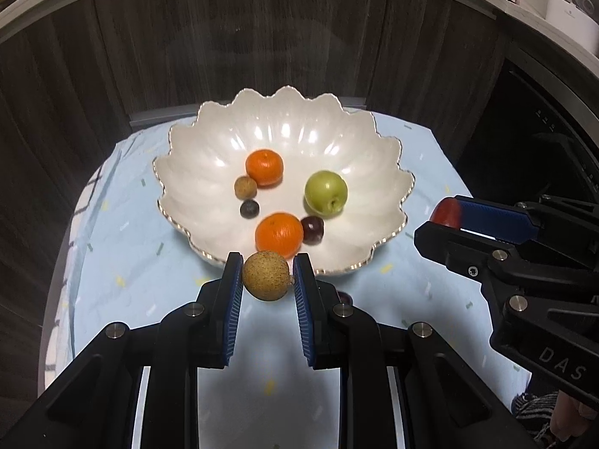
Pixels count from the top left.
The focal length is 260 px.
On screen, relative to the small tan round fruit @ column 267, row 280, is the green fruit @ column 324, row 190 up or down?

up

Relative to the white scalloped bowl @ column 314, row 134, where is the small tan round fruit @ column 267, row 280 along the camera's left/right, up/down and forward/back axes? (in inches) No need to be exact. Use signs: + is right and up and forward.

-3, -5, -10

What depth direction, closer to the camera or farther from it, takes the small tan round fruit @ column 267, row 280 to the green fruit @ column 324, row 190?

farther

